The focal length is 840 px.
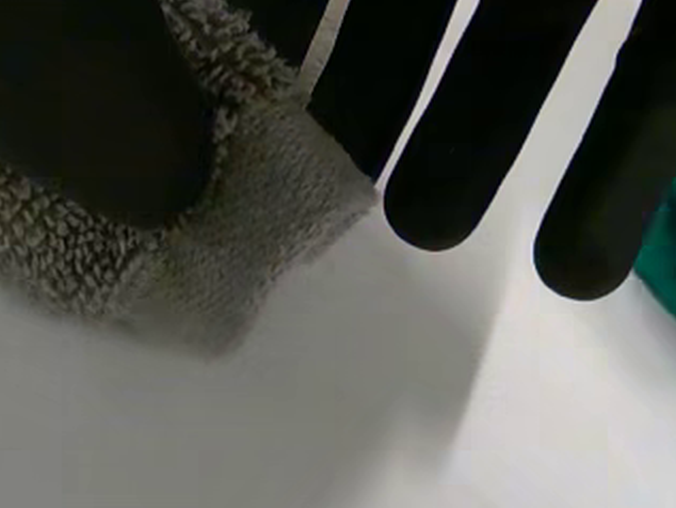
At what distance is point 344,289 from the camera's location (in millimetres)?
171

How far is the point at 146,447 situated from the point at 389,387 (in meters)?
0.053

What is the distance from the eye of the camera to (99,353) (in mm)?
130

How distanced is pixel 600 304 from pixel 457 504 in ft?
0.301

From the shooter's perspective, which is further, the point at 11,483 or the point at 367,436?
the point at 367,436

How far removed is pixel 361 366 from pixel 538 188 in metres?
0.107

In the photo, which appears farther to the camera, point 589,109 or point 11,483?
point 589,109

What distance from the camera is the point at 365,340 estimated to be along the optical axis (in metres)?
0.165

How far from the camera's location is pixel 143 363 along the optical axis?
0.437ft

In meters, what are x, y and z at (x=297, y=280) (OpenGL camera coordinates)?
(-0.008, -0.005, -0.164)

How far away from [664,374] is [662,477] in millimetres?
36

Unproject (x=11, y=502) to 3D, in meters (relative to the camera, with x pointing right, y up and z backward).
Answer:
(-0.043, -0.032, -0.108)

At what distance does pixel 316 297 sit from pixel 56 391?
0.058 meters

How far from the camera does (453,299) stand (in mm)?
190

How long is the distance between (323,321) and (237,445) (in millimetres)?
36

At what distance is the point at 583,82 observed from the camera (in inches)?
12.31

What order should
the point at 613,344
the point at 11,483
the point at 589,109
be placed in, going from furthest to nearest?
the point at 589,109, the point at 613,344, the point at 11,483

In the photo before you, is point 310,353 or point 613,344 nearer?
point 310,353

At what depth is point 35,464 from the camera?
11.3 centimetres

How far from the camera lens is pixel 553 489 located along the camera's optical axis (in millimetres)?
167

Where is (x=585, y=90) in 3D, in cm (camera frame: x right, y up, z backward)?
(9.0, 5.9, -30.8)

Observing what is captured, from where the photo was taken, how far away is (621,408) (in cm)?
19.9

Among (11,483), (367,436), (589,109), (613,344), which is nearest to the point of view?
(11,483)
